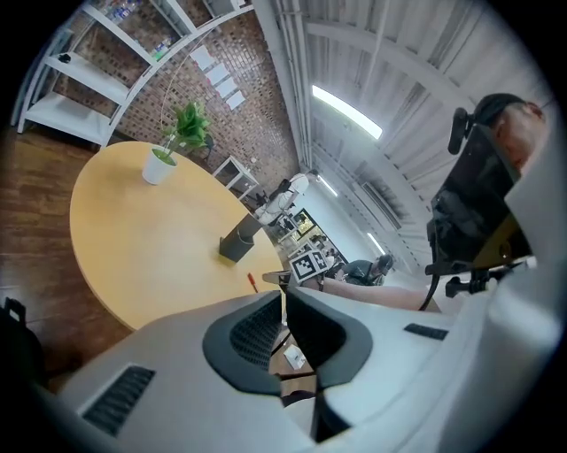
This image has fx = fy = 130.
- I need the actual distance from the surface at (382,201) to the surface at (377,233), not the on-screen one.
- About 1.81 m
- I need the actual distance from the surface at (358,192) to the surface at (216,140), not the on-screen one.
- About 3.30 m
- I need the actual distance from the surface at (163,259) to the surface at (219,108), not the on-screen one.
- About 2.42 m
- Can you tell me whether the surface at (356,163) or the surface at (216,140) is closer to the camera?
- The surface at (216,140)
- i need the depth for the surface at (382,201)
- About 2.53 m
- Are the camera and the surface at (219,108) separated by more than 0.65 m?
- Yes
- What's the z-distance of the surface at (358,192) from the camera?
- About 3.03 m
